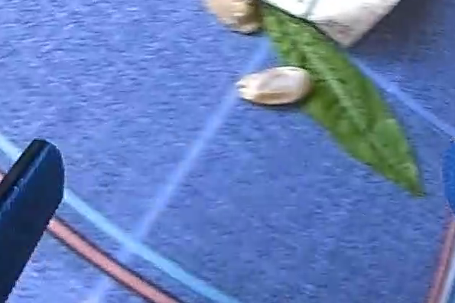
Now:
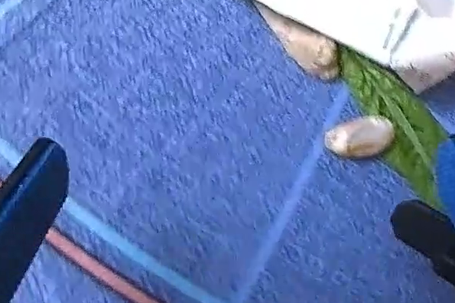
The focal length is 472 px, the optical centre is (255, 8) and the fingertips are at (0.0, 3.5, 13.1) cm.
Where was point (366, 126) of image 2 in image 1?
[278, 74]
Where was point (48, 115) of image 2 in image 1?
out of view
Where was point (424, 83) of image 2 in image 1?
[347, 36]
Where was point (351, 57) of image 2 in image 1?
[270, 11]
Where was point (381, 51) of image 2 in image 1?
[298, 4]
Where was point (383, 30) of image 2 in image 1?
out of view
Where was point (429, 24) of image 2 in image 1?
out of view
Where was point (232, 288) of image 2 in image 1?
[132, 219]
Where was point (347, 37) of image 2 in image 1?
out of view
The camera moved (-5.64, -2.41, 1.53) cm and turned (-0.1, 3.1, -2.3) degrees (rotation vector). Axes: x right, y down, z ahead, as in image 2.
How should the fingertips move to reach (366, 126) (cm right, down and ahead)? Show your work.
In image 1: (278, 74)
Lens distortion: small
Corrected for the turn = (278, 74) rotated by (0.1, -3.1, 2.3) degrees = (250, 73)
Shift in x = 250 − 366 = -116 px
Pixels from centre = 250 − 255 = -5 px
Depth = (focal length × move right − pixels from centre × move ahead) / shift = (472 × (-5.64) − (-5) × 1.53) / (-116) = (-2662.08 − (-7.65)) / (-116) = -2654.43 / (-116) = 22.9 cm
Right of the camera ≈ 5.6 cm
Down from the camera ≈ 6.0 cm
Offset = (right, down, depth) − fingertips = (5.6, 6.0, 22.9) − (0.0, 3.5, 13.1) = (5.6, 2.5, 9.8) cm
Would the fingertips close on that exact spot? no
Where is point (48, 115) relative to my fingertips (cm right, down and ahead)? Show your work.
In image 1: out of view, so can't triangulate
Estimated depth ≈ 17.2 cm
Right of the camera ≈ -8.2 cm
Down from the camera ≈ 4.3 cm
Offset = (right, down, depth) − fingertips = (-8.2, 4.3, 17.2) − (0.0, 3.5, 13.1) = (-8.2, 0.8, 4.1) cm
Would the fingertips close on that exact spot? no
